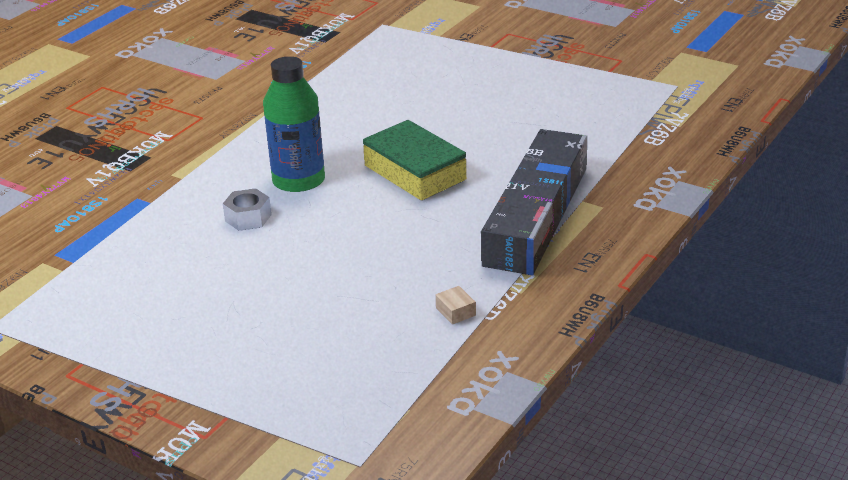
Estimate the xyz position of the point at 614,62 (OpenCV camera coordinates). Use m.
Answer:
(0.215, -0.200, 1.541)

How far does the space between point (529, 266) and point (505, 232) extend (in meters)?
0.037

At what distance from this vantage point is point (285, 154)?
4.308 feet

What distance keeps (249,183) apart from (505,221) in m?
0.287

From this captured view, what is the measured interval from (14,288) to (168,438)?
0.266 meters

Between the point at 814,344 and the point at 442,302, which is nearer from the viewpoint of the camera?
the point at 442,302

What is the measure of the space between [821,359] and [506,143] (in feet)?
3.040

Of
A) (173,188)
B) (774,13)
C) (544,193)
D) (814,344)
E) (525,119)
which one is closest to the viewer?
(544,193)

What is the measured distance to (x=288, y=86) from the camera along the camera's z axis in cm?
128.4

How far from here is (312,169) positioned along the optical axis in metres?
1.329

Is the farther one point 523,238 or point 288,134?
point 288,134

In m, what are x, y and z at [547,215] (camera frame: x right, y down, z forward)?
(0.110, -0.022, 1.219)

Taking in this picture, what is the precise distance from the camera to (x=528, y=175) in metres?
1.270

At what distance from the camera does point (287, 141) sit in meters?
1.304

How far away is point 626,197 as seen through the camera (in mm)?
1307

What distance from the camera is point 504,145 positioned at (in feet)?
4.577

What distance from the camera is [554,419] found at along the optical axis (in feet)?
6.788
